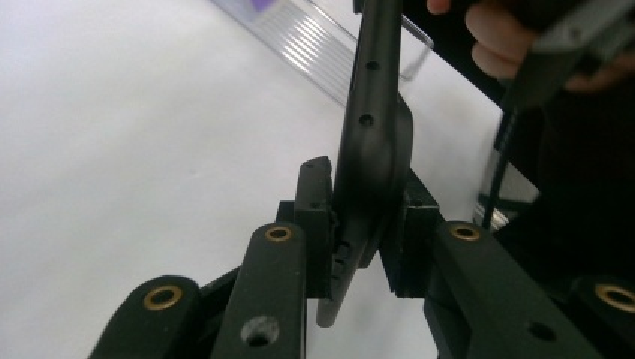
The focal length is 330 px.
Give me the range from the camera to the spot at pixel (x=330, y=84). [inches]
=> 14.2 inches
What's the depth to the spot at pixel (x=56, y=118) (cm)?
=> 22.6 centimetres
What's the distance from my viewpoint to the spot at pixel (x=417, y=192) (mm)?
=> 83 millimetres
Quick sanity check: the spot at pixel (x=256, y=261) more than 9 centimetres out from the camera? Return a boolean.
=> false
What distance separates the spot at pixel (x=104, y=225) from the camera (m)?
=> 0.210 metres
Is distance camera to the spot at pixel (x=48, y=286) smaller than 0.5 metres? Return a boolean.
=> true
